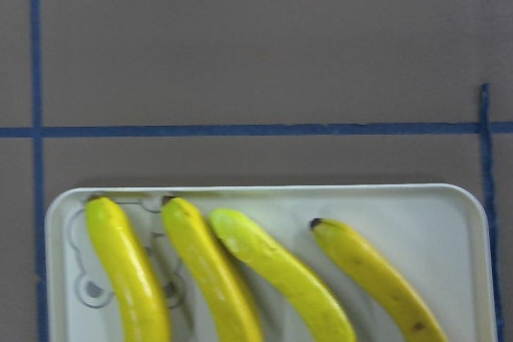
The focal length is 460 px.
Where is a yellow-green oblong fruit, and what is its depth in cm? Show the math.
Position in the image: (117, 244)
Edge pixels: (110, 280), (151, 267)
Size in pixels = √((151 − 110)² + (280 − 267)²) = 43 px
True size ≈ 3.6 cm
Distance = focal length × true size / size in pixels = 460 × 3.6 / 43 = 38.5 cm
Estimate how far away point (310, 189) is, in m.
0.411
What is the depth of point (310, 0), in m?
0.420
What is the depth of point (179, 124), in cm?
42.8
